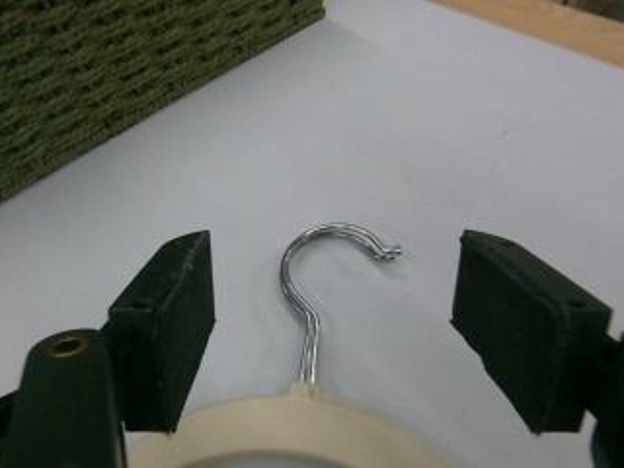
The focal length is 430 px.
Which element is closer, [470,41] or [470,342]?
[470,342]

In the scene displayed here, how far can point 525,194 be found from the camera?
21.6cm

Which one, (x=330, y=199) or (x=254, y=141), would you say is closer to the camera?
(x=330, y=199)

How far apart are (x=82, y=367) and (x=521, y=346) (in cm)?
7.5

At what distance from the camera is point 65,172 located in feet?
0.80

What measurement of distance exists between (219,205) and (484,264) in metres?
0.16

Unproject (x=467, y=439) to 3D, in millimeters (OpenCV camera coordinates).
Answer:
(55, 73, 152)

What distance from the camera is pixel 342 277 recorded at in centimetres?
19.4

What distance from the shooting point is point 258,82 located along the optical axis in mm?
284

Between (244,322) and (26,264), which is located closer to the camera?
(244,322)

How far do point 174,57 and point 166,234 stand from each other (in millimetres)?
117

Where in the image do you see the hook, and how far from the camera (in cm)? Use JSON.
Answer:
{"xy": [309, 350], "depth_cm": 17.4}

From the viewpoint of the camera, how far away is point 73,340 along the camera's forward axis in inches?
2.63

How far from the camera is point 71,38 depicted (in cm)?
21.0

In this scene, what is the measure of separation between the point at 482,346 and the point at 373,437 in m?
0.08

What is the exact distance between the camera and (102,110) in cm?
24.2

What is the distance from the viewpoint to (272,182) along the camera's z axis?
0.23m

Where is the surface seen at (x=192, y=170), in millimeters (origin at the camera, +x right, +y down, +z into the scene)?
(-68, -36, 239)
